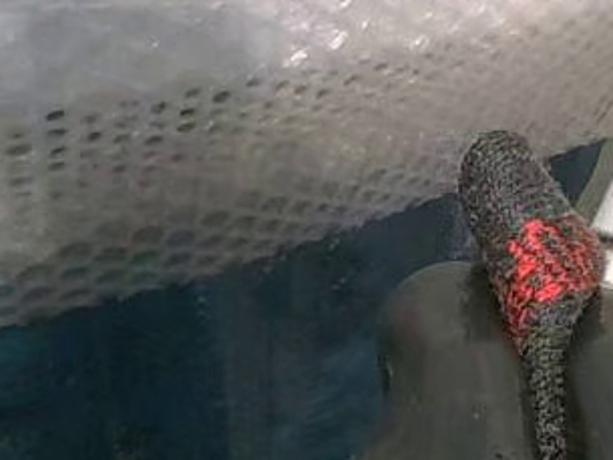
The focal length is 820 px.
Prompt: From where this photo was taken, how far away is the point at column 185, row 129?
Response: 0.211 metres

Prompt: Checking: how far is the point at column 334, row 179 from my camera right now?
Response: 0.261 metres

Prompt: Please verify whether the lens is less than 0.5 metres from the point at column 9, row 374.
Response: Yep

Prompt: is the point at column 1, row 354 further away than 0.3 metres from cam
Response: Nope

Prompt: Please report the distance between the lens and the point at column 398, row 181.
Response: 0.280 metres

